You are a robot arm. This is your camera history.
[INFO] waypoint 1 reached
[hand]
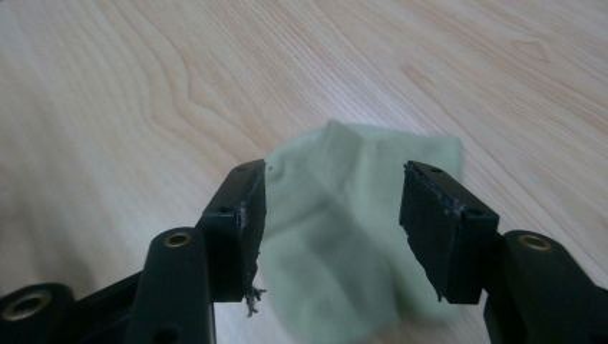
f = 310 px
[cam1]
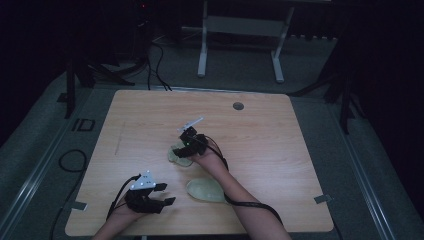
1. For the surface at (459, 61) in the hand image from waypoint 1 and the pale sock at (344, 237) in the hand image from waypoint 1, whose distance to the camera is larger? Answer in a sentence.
The surface at (459, 61) in the hand image from waypoint 1 lies farther out.
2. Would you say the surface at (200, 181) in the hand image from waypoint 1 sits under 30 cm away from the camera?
Yes
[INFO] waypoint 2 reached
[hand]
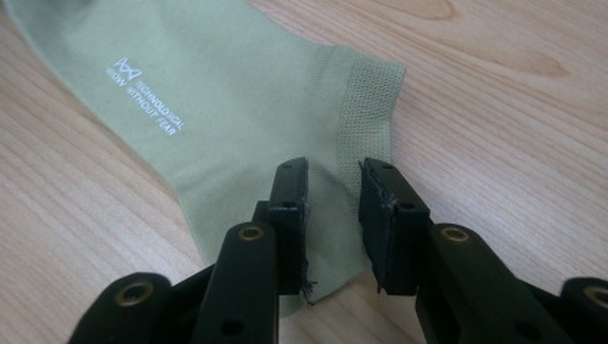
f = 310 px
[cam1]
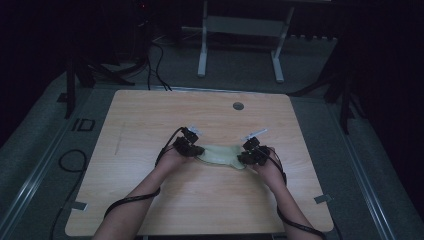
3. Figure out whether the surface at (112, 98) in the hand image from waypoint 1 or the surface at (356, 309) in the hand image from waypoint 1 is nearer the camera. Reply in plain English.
The surface at (356, 309) in the hand image from waypoint 1, it seems.
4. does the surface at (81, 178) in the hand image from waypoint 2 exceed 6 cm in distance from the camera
Yes
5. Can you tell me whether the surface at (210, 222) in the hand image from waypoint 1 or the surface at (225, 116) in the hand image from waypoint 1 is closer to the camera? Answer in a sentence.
The surface at (210, 222) in the hand image from waypoint 1 is the nearer one.
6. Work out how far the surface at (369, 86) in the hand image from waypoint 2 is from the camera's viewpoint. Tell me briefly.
Maybe 10.2 cm.
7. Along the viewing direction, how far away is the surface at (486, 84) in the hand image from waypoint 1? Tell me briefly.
Around 16.7 cm.
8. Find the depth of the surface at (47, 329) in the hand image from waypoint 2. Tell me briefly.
About 11.1 cm from the camera.
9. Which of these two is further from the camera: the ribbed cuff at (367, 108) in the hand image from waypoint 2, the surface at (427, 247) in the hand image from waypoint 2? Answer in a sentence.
That's the ribbed cuff at (367, 108) in the hand image from waypoint 2.
